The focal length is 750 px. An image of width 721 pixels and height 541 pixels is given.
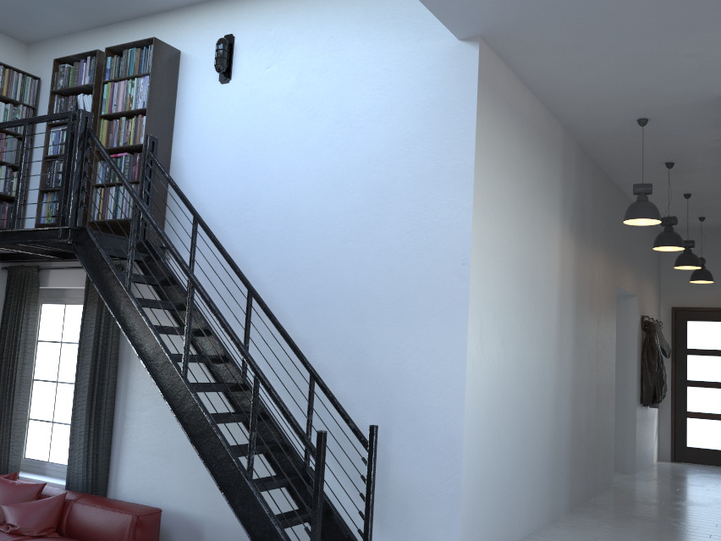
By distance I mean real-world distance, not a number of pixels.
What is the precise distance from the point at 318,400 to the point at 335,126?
189cm

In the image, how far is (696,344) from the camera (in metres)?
10.6

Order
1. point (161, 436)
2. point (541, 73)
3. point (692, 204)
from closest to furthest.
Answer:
point (541, 73), point (161, 436), point (692, 204)

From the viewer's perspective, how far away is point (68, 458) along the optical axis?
6.03 meters

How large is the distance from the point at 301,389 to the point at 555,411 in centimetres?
229

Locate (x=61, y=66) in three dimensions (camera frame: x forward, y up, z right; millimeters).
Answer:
(6456, 1745, -2558)

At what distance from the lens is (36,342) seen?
6.77m

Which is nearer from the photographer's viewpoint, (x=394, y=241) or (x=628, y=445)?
(x=394, y=241)

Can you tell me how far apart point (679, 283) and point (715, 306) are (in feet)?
1.91

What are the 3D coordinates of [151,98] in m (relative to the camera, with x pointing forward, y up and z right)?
(5.85, 1.33, -1.63)

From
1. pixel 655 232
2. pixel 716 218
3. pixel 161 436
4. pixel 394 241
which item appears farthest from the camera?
pixel 655 232

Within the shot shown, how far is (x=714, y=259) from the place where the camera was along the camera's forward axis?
10.6 meters

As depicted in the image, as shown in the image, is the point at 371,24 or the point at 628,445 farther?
the point at 628,445

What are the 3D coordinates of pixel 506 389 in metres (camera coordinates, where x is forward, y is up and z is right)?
(5.15, -0.82, 1.01)

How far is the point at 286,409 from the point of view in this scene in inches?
163

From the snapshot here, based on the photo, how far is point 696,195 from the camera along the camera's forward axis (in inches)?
340

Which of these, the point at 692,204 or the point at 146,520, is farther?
the point at 692,204

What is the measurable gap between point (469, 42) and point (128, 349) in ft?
11.5

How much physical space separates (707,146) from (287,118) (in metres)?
3.91

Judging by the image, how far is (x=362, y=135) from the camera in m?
5.13

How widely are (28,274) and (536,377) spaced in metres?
4.40

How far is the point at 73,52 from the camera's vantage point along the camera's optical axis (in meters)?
6.84

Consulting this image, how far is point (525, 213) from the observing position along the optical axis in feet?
18.2
